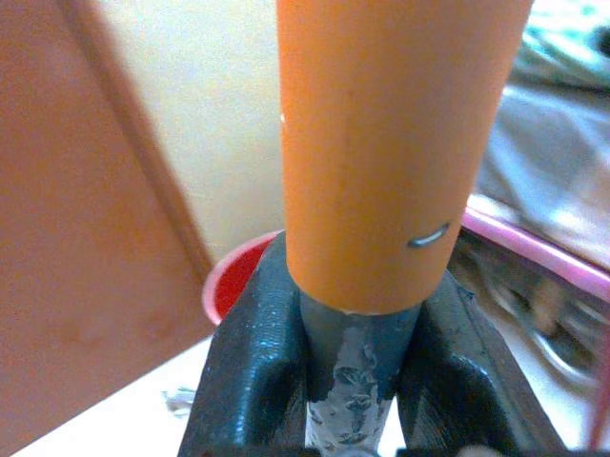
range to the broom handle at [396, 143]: 4.9 centimeters
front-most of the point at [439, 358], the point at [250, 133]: The point at [439, 358]
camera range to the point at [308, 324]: 6.4 centimeters
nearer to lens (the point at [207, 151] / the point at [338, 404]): The point at [338, 404]
